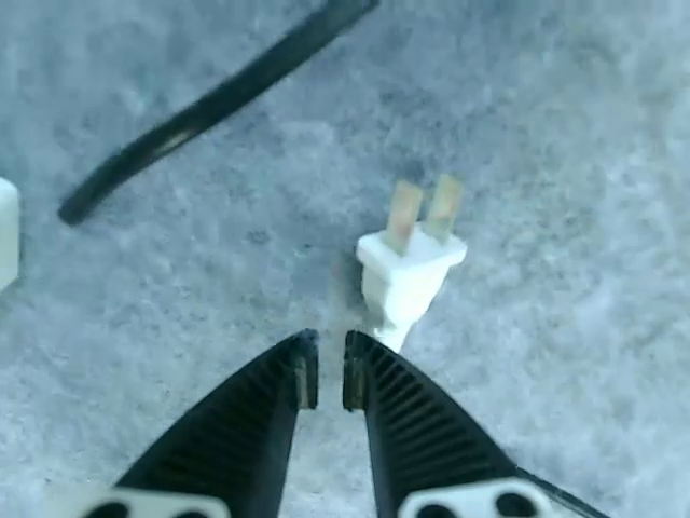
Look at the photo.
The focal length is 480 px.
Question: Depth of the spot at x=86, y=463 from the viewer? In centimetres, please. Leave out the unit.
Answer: 16.0

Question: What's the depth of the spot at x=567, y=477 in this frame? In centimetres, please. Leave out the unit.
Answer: 15.3

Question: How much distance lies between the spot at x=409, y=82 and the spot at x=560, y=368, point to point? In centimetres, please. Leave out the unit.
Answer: 8.6

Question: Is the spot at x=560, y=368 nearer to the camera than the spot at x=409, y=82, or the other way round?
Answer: spot at x=409, y=82

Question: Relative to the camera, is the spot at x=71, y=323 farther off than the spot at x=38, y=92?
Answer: Yes.

